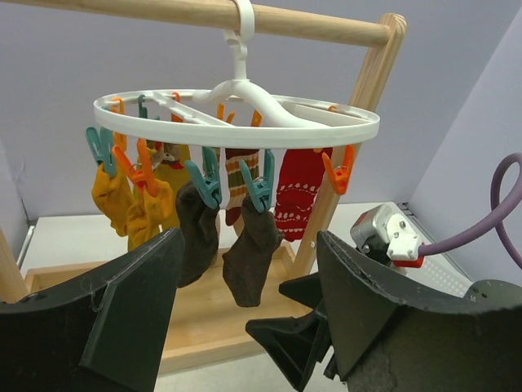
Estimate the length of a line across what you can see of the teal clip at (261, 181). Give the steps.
Real size ≈ 2.8 cm
Opposite edges: (246, 187), (273, 178)
Apparent size = √((273 - 246)² + (187 - 178)²) = 28 px
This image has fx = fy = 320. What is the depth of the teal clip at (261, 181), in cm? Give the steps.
Distance from the camera = focal length · real size / apparent size = 320 · 2.8 / 28 = 32.0 cm
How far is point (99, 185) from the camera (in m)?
0.356
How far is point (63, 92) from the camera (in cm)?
63.1
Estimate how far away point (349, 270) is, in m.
0.095
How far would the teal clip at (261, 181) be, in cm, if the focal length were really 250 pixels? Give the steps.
Distance from the camera = focal length · real size / apparent size = 250 · 2.8 / 28 = 25.0 cm
